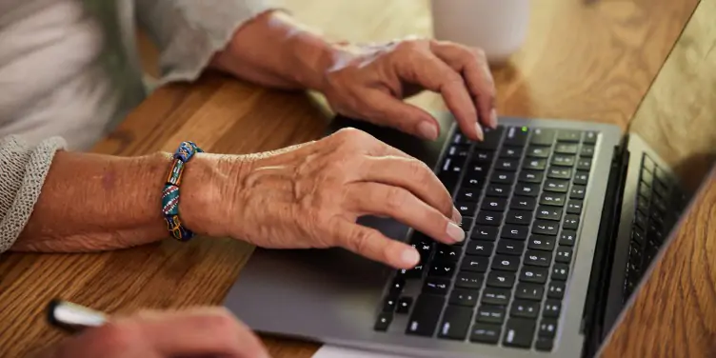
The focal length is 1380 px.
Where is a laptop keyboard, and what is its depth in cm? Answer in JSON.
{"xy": [500, 240], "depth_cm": 114.7}
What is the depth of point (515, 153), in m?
1.270
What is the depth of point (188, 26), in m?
1.450
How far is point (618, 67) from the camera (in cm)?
143.0
